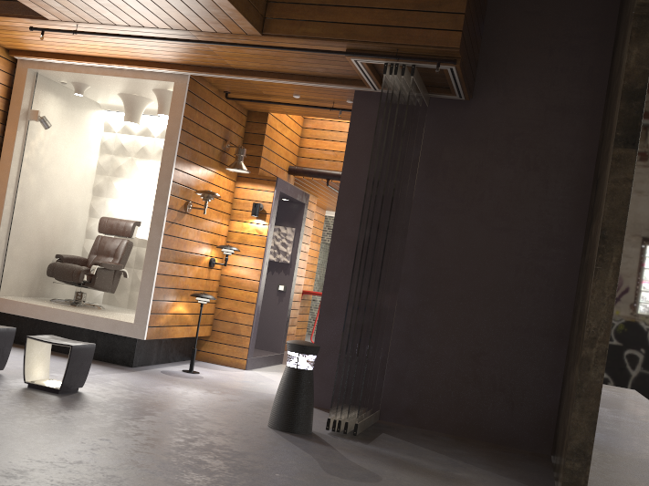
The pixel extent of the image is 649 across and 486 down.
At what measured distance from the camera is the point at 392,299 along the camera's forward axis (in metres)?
7.02

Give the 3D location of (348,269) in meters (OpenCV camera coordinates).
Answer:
(0.22, 0.25, 7.65)

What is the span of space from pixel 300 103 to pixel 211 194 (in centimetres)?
148

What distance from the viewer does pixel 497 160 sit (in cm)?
740

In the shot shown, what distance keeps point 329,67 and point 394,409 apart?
124 inches

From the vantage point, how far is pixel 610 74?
7031 mm

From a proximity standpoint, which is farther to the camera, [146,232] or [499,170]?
[146,232]

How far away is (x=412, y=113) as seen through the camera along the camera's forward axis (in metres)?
6.66

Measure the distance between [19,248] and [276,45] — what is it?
401 cm

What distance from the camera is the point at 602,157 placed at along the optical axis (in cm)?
619

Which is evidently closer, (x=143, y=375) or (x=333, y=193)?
(x=143, y=375)

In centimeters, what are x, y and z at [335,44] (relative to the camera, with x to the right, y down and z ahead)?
(9, -159, 648)

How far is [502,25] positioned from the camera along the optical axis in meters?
7.49

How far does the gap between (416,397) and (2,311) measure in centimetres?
439

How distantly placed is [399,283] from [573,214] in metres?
1.64

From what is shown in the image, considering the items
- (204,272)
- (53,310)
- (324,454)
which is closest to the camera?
(324,454)

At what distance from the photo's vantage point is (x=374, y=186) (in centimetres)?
649

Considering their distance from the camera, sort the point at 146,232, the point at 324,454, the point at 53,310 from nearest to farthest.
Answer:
the point at 324,454
the point at 53,310
the point at 146,232

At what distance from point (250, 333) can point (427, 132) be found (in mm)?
3379

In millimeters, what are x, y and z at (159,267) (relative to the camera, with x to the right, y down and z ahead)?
(-1654, 247, 8047)

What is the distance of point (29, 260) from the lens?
905 centimetres

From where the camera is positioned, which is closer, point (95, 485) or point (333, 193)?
point (95, 485)

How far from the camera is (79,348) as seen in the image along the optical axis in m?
6.21
